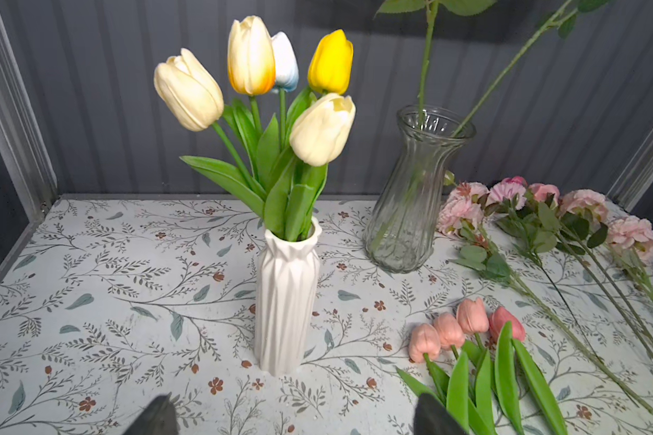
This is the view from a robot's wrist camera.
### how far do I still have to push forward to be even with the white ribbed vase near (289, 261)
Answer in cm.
19.2 centimetres

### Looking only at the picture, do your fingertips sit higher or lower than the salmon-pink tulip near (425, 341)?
lower

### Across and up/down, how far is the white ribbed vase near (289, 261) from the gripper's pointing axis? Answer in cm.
left 0.2 centimetres, down 8.6 centimetres

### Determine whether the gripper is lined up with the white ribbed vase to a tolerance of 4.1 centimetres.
no

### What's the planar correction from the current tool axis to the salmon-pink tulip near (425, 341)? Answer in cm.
right 15.6 centimetres, down 22.3 centimetres

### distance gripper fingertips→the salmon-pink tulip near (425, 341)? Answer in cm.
36.2 centimetres

